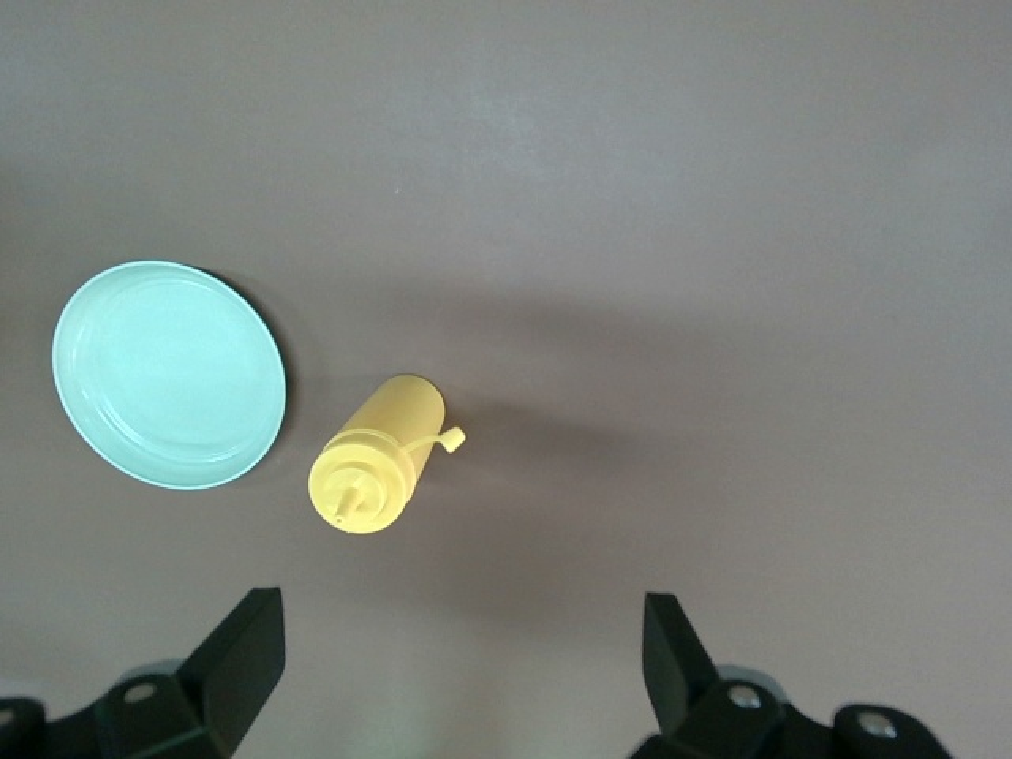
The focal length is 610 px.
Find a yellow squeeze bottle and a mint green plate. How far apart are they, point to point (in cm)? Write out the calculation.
Yellow squeeze bottle: at (364, 478), depth ~ 36.9 cm
Mint green plate: at (166, 364), depth ~ 52.8 cm
Offset in the image plane ~ 22.3 cm
Depth offset = 52.8 - 36.9 = 15.9 cm
Straight-line distance = sqrt(offset in the image plane**2 + depth offset**2) = sqrt(22.3**2 + 15.9**2) = 27.4 cm
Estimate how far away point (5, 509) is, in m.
0.579
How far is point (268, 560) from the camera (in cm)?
58.3
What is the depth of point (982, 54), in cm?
44.2
